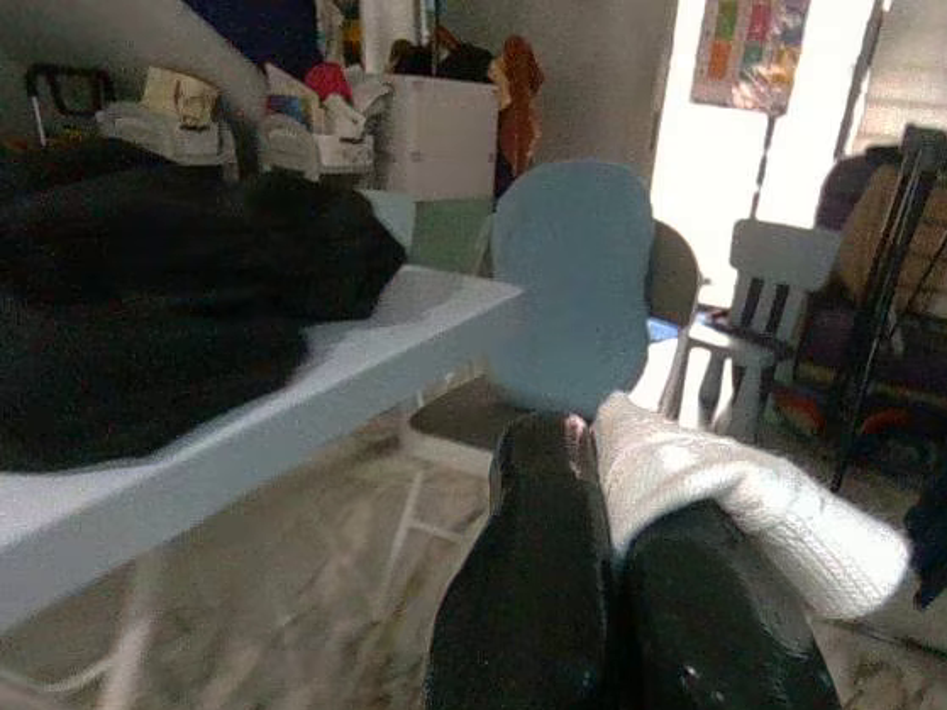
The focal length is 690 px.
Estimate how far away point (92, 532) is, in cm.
40.0
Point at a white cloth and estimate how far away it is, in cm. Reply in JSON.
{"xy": [844, 560], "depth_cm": 7.1}
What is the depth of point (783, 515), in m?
0.069
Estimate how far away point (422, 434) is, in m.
1.044
